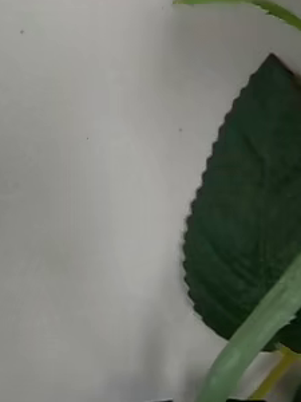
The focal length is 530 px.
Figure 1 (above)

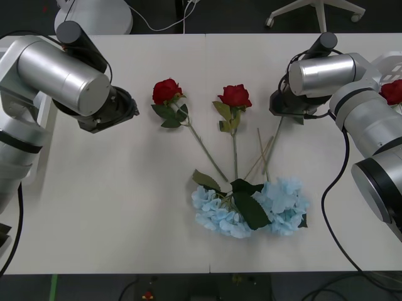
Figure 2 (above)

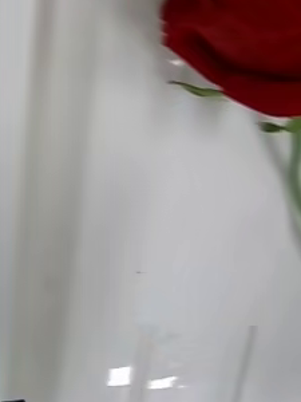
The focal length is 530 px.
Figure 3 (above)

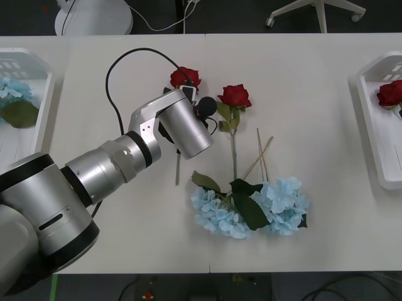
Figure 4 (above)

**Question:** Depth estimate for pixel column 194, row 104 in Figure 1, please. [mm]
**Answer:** 102 mm.

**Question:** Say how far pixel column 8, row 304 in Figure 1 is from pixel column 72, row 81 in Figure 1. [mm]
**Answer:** They're about 49 mm apart.

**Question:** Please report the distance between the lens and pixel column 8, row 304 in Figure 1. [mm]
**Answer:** I'd say 115 mm.

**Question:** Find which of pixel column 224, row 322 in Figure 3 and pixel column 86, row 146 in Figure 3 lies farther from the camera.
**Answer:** Pixel column 224, row 322 in Figure 3, it's more distant.

